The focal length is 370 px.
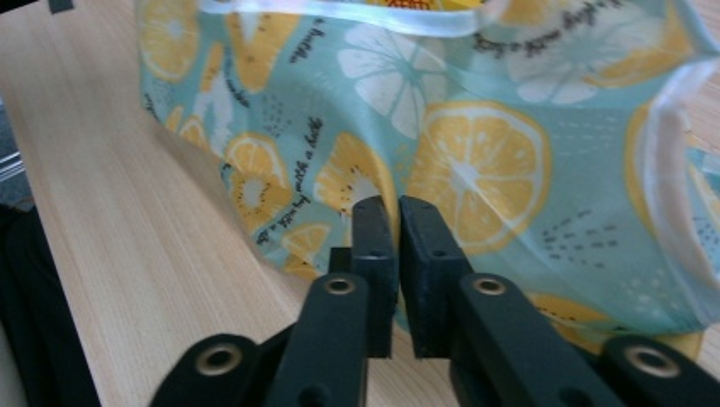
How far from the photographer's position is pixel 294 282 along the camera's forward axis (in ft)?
0.623

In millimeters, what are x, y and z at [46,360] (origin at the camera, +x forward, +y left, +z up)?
(235, 200, -101)

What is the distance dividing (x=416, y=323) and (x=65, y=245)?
0.221 m

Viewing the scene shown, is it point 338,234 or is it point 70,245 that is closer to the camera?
point 338,234

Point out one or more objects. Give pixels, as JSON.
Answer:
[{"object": "printed cloth", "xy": [476, 160]}]

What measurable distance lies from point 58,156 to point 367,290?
0.896 ft

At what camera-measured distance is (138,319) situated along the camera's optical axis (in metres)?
0.184

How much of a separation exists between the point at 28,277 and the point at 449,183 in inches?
11.68

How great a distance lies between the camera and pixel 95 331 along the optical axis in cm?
18.2

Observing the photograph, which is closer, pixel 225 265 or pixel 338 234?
pixel 338 234

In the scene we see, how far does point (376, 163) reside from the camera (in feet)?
0.399

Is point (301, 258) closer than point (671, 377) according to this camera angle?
No

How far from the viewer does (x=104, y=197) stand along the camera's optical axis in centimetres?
22.5

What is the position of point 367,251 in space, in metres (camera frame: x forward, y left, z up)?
(0.080, -0.002, -0.011)

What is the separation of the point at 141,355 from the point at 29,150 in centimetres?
17.8

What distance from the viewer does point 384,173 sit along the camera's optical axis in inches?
4.74

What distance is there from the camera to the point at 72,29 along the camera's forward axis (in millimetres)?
327

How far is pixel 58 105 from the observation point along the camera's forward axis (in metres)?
0.272
